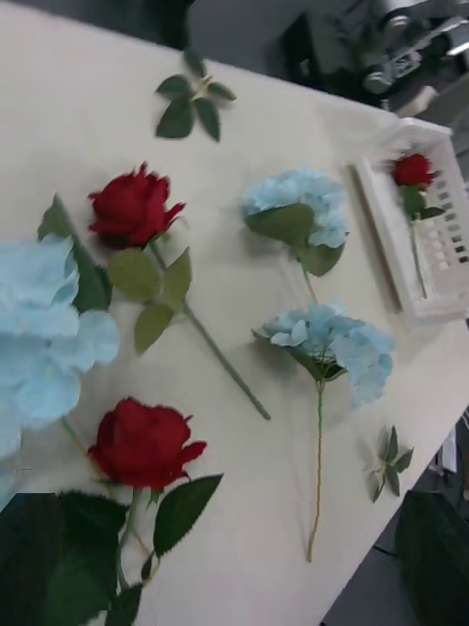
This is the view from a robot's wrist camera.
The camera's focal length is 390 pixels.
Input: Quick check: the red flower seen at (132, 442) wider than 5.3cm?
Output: Yep.
